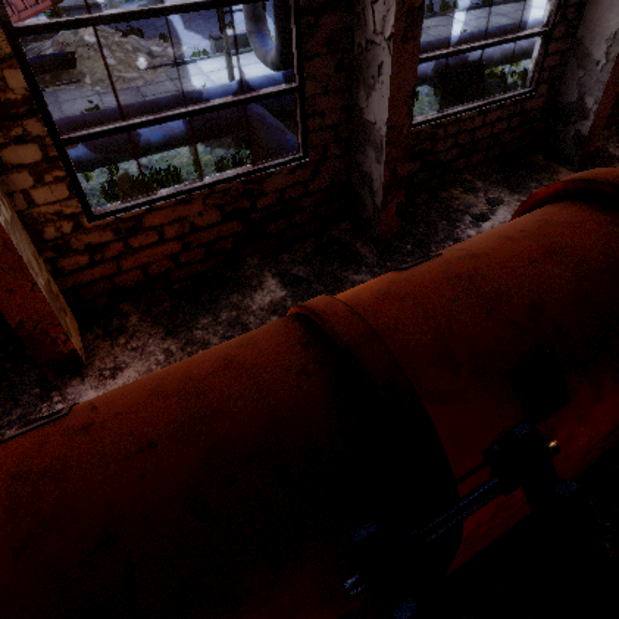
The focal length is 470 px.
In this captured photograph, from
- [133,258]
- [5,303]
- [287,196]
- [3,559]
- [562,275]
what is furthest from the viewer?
[287,196]

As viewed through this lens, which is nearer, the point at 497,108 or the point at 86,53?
the point at 497,108

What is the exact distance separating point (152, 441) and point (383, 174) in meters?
4.58

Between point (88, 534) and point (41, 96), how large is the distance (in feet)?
13.1

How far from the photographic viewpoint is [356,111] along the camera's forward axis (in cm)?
606

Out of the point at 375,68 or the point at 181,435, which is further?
the point at 375,68

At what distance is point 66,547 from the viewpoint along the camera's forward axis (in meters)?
2.49

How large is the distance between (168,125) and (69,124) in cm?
186

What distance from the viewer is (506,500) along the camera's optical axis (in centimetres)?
343

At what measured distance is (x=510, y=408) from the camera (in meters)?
3.14

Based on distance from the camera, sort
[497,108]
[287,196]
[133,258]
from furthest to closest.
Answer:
1. [497,108]
2. [287,196]
3. [133,258]

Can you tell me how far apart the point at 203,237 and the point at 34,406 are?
275 centimetres

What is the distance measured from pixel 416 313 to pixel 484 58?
10.2 m

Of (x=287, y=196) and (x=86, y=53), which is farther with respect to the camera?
(x=86, y=53)

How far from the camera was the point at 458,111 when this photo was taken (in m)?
7.08

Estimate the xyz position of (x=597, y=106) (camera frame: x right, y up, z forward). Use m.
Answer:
(4.89, 3.45, 7.38)

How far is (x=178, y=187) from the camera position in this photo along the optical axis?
586 cm

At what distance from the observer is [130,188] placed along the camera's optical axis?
928 centimetres

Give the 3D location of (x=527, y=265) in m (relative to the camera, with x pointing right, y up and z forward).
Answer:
(1.71, 0.36, 3.59)

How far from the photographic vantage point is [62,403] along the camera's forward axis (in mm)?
5603

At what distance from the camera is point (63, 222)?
5.39 m

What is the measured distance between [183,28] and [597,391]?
60.3ft

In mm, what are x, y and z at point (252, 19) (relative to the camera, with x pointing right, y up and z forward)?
(-1451, 7367, 11237)
